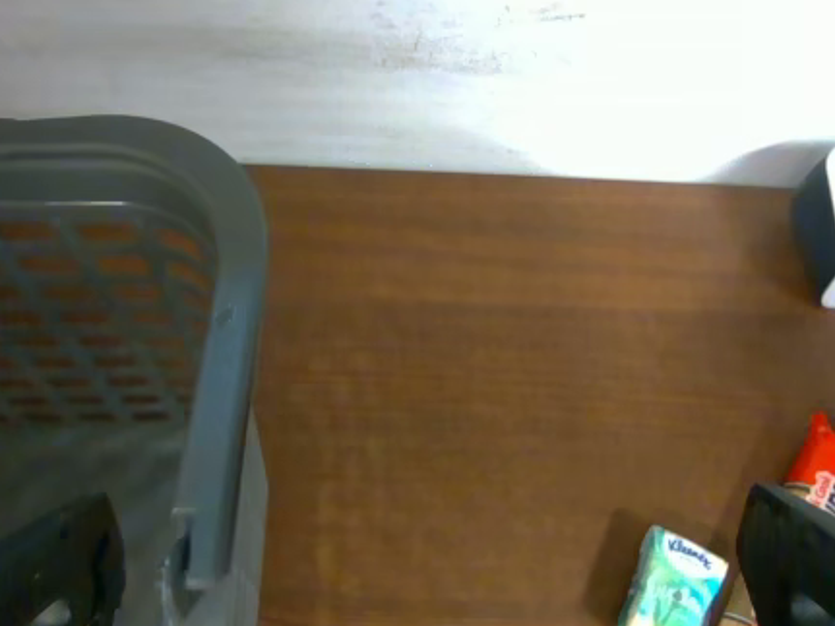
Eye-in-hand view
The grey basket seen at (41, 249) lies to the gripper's left.
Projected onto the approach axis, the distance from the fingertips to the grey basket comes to 7.4 in.
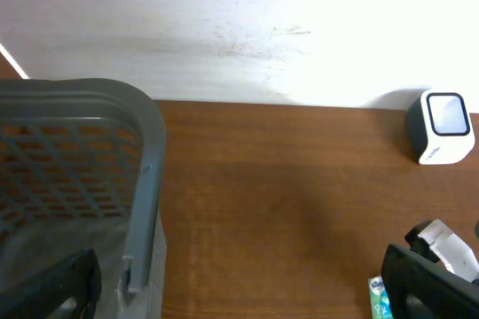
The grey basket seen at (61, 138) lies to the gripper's left.
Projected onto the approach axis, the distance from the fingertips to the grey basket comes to 7.4 in.
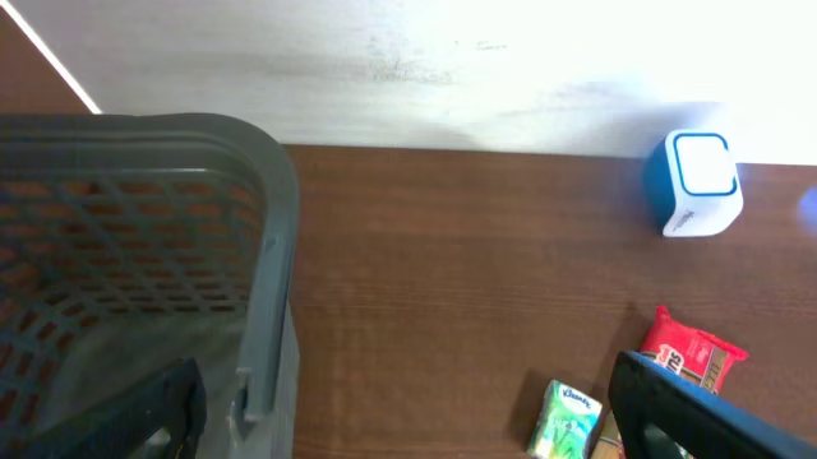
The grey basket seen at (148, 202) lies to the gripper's left.
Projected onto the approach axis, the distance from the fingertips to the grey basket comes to 7.5 in.
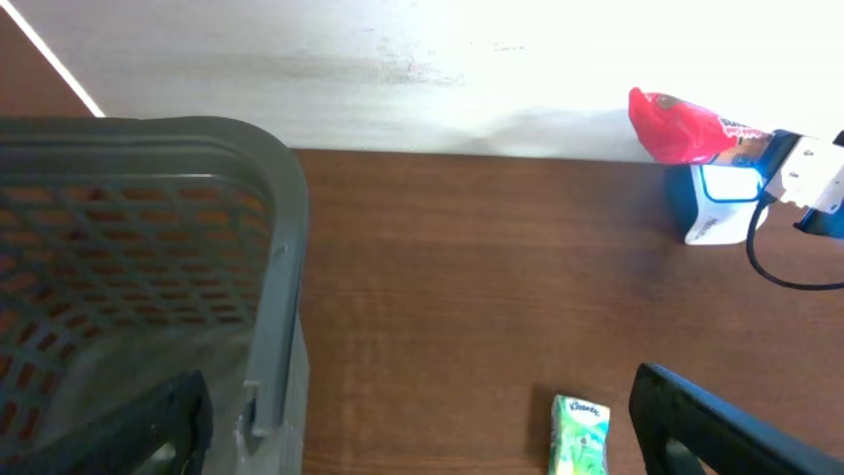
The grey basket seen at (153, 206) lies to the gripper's left.
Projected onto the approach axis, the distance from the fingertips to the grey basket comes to 7.4 in.
